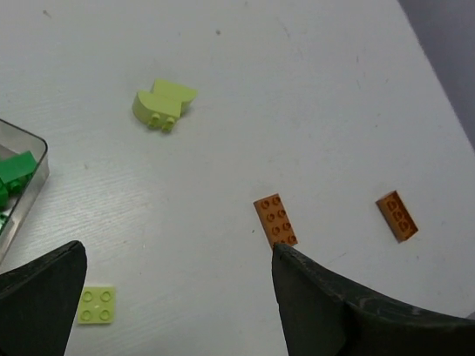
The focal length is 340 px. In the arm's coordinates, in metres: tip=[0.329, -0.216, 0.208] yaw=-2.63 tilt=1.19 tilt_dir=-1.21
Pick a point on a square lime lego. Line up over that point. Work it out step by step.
Square lime lego: pixel (96, 308)
Going straight down, the gripper lands at: (112, 283)
Gap right in the image ≈ -0.015 m
Gap up in the image ≈ -0.024 m
Image right, in the arm's axes = (cos(yaw), sin(yaw)) = (cos(-2.63), sin(-2.63)) = (-0.872, -0.490)
Image up, in the arm's axes = (-sin(yaw), cos(yaw)) = (0.490, -0.872)
Move = gap right · image right + gap up · image up = -0.015 · (-0.872, -0.490) + (-0.024) · (0.490, -0.872) = (0.001, 0.028) m
Goal = tip + move = (0.329, -0.216) + (0.001, 0.028) = (0.330, -0.188) m
Length of the move = √(0.001² + 0.028²) = 0.028 m
Lined up before moving (within 0.02 m)? 0.028 ≥ 0.02, so no
